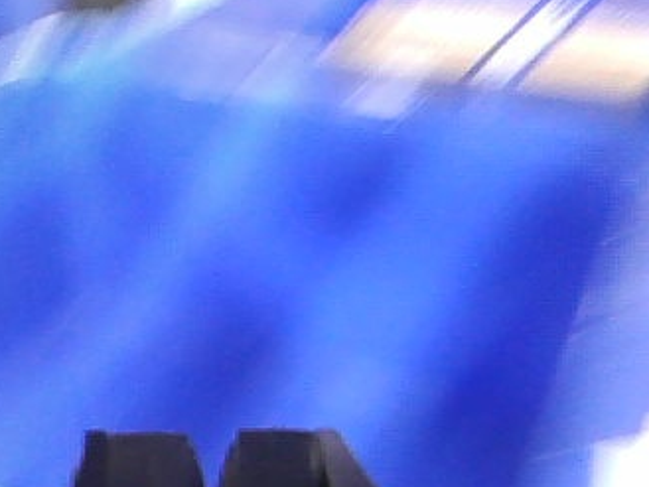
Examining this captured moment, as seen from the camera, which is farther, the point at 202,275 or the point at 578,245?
the point at 202,275

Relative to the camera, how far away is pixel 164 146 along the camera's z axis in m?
0.522

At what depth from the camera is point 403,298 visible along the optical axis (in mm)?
512

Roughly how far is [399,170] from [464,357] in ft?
0.340

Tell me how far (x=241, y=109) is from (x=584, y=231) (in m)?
0.176

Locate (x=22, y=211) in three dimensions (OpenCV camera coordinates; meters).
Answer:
(-0.158, -0.017, 0.499)

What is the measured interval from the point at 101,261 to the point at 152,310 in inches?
1.71

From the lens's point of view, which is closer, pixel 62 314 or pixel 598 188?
pixel 598 188

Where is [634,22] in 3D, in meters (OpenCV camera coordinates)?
(0.239, -0.173, 0.803)

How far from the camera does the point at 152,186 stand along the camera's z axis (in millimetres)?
535

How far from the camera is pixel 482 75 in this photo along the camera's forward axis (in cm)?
71.7

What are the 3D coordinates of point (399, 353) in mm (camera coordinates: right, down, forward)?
(38, 57, 516)

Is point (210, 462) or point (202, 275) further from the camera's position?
point (202, 275)

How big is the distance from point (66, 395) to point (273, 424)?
0.367 ft

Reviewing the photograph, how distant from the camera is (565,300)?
1.580 feet

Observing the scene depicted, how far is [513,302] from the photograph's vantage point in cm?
49.9

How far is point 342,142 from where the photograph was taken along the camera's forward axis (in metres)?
0.487

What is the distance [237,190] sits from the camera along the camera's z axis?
52.2 centimetres

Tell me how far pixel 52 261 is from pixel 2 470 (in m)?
0.136

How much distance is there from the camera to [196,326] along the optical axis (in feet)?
1.769

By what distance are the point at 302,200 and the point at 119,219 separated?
11.2cm
